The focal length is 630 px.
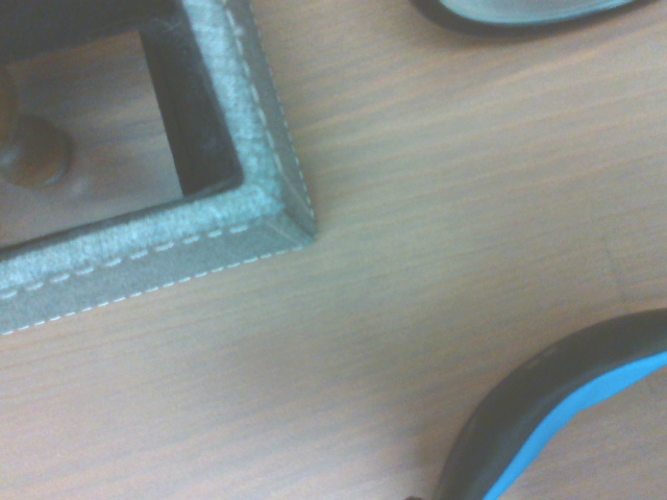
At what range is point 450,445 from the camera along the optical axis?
0.538 feet

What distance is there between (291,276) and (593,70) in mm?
97

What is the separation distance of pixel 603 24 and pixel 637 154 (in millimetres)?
36

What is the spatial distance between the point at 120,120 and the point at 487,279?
10.0 centimetres

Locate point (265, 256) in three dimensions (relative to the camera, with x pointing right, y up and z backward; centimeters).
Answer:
(-1.8, -0.1, -16.8)

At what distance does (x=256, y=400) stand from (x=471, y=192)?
0.079 metres

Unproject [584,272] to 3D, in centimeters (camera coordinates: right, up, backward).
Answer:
(6.5, -0.5, -16.6)

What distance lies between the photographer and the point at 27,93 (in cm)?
15.2

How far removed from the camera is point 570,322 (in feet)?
0.543

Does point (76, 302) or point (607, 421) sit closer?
point (76, 302)

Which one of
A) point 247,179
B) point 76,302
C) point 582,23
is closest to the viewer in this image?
point 247,179

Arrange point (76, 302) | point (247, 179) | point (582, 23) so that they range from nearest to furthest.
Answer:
point (247, 179) → point (76, 302) → point (582, 23)

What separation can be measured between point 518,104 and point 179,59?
0.090 metres

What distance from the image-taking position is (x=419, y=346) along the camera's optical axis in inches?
6.54

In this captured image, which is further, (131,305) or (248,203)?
(131,305)

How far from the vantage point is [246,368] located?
6.57 inches

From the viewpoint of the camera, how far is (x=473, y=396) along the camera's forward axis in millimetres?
165

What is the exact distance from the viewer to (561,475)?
164mm

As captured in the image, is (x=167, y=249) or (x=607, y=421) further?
(x=607, y=421)

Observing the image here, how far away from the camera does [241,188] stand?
0.316ft

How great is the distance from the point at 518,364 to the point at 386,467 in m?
0.044

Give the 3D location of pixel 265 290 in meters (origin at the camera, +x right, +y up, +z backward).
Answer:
(-0.018, -0.010, -0.168)

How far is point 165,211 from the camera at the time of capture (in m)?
0.096
